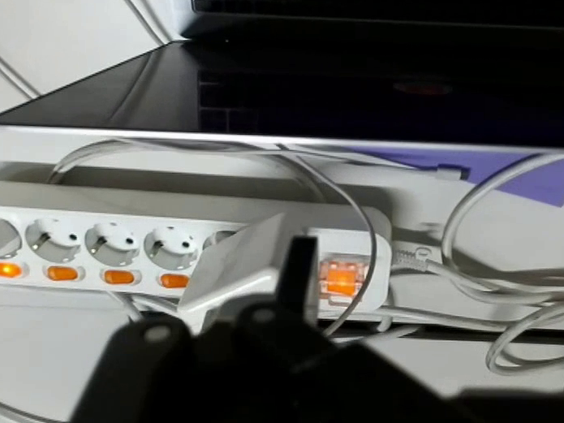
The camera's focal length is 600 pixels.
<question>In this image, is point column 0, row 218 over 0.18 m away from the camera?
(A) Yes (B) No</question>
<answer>(A)</answer>
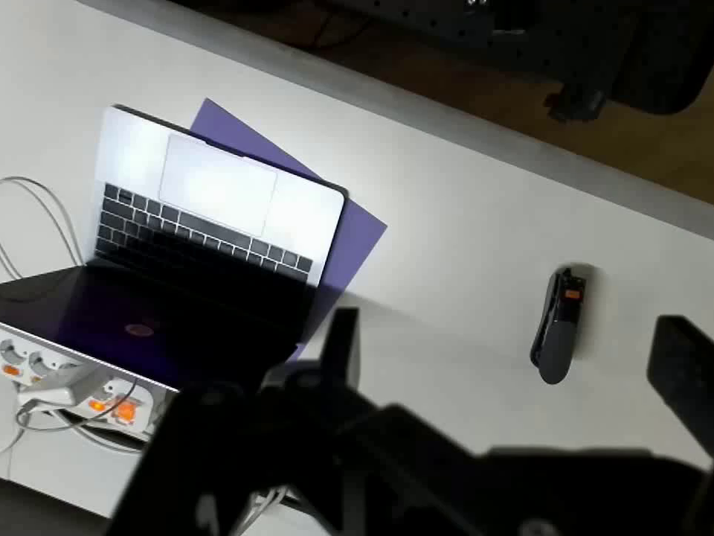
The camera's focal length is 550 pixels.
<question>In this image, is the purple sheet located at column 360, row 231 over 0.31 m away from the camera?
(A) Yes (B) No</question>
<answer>(A)</answer>
